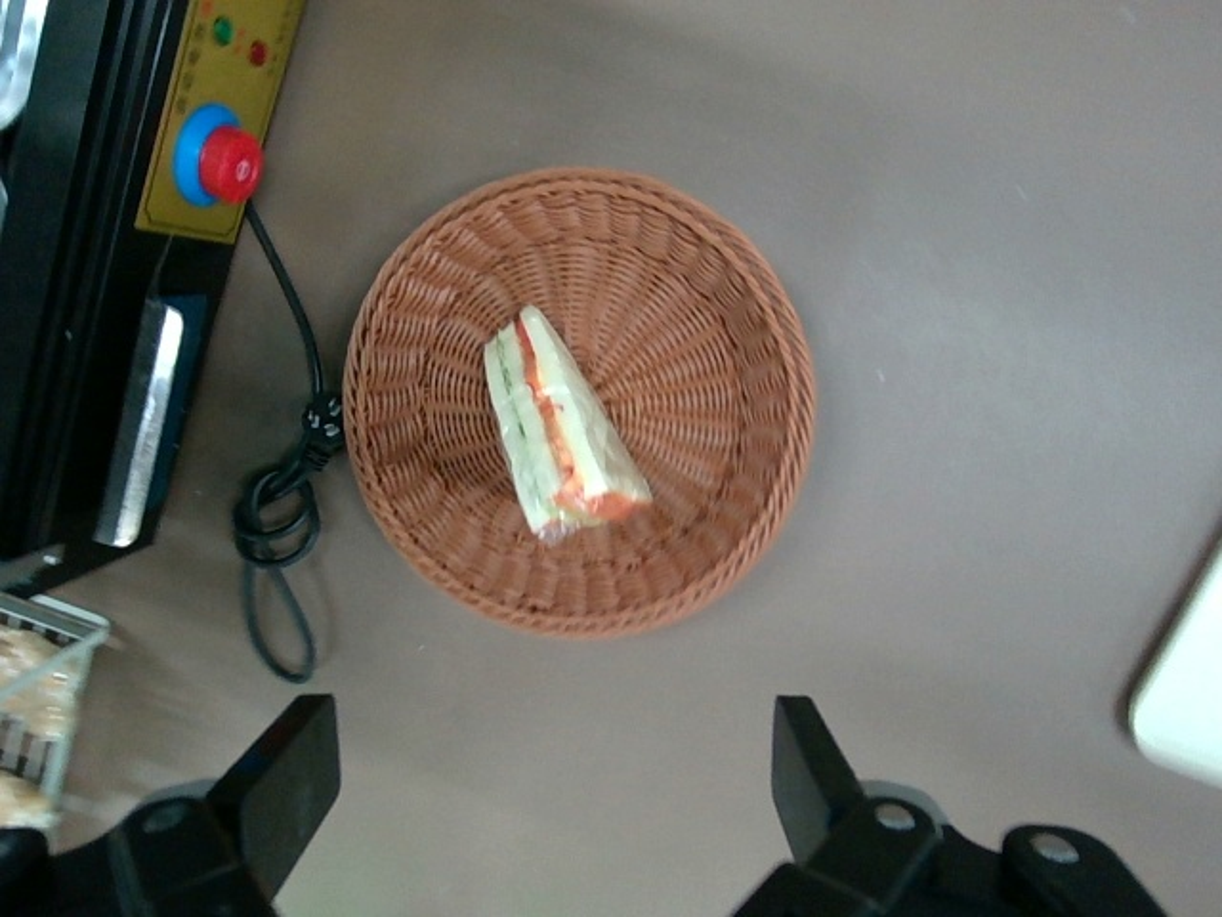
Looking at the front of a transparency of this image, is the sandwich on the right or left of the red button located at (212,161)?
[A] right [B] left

[A]

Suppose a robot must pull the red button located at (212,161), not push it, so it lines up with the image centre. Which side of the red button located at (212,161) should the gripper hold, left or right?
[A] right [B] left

[A]

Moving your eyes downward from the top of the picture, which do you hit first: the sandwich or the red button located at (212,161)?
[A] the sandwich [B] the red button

[B]

